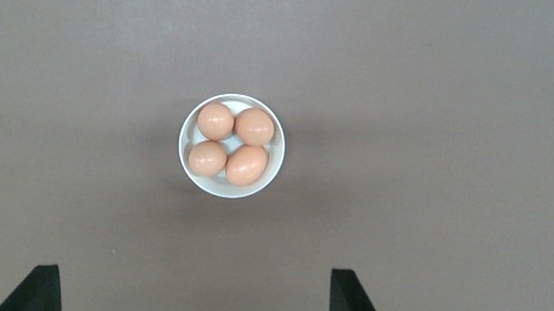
* **L/R offset from the jaws to the egg at (246, 165):** Right by 33 millimeters.
* **fingertip distance (the bowl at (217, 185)):** 369 millimeters.
* **the egg at (246, 165) approach depth from the fingertips:** 350 millimeters.
